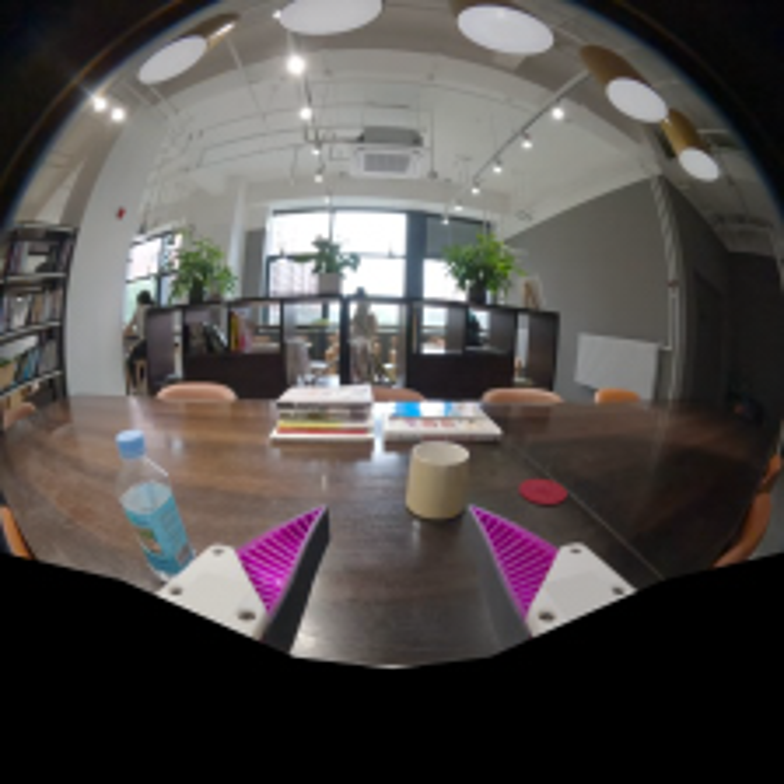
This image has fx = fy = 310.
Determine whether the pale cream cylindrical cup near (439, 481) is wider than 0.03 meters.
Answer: yep
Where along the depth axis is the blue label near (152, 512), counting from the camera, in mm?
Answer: Estimated at 196 millimeters.
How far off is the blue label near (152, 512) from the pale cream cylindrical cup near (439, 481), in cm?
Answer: Just about 34.1 centimeters.
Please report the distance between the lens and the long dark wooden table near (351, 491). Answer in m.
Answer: 0.470 meters, roughly.
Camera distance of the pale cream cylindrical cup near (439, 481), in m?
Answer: It's 0.387 meters away.
